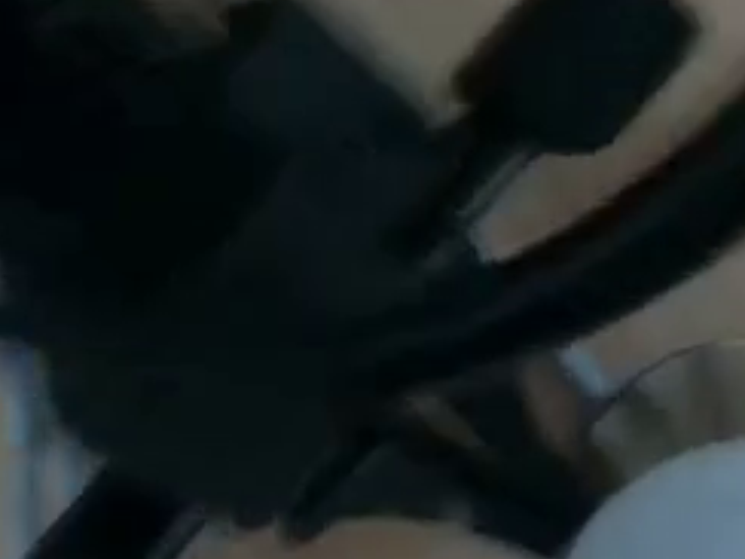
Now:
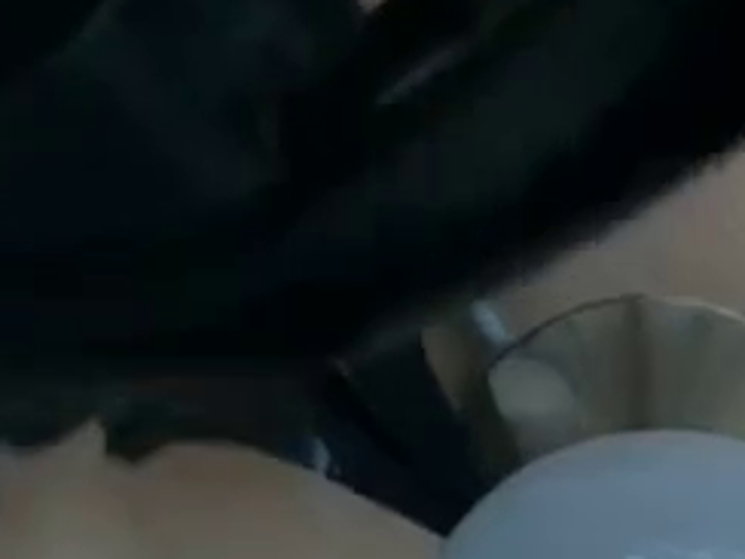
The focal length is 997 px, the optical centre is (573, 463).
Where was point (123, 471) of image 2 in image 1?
[298, 550]
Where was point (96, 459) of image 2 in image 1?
[276, 543]
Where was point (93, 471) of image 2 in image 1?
[274, 553]
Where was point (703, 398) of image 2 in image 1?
out of view
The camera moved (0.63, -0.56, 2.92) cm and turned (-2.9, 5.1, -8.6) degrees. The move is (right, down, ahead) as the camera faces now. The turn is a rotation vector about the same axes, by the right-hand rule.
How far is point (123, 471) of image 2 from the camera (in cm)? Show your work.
Same point in image 1: (298, 550)
Lens distortion: small
Without the rotation = (298, 550) rotated by (2.9, -5.1, 8.6) degrees = (194, 451)
Parallax in x = 194 - 123 = 71 px
Pixels from centre = 194 - 573 = -379 px
Depth = (focal length · move right - pixels from centre · move ahead) / parallax = (997 · 0.63 - (-379) · 2.92) / 71 = (628.11 - (-1106.68)) / 71 = 1734.79 / 71 = 24.4 cm
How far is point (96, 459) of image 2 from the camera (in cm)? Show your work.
Same point in image 1: (276, 543)
Lens distortion: small
Without the rotation = (276, 543) rotated by (2.9, -5.1, 8.6) degrees = (172, 441)
Parallax in x = 172 - 96 = 76 px
Pixels from centre = 172 - 573 = -401 px
Depth = (focal length · move right - pixels from centre · move ahead) / parallax = (997 · 0.63 - (-401) · 2.92) / 76 = (628.11 - (-1170.92)) / 76 = 1799.03 / 76 = 23.7 cm
